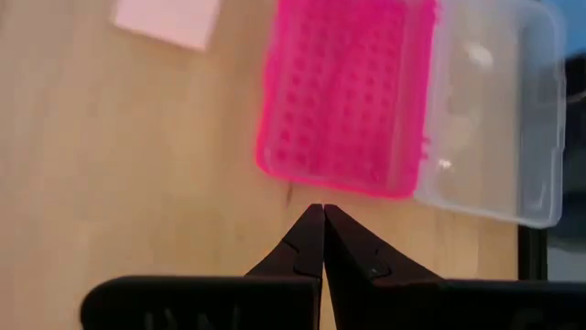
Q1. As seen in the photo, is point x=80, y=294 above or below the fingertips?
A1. below

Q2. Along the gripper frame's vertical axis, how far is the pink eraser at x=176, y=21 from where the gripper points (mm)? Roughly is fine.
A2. up: 86 millimeters

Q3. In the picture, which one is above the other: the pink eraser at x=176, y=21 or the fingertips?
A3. the pink eraser at x=176, y=21

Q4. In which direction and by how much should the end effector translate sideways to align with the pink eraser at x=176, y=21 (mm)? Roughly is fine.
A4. left: 111 millimeters

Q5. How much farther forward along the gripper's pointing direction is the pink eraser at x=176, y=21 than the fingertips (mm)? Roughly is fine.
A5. 176 millimeters

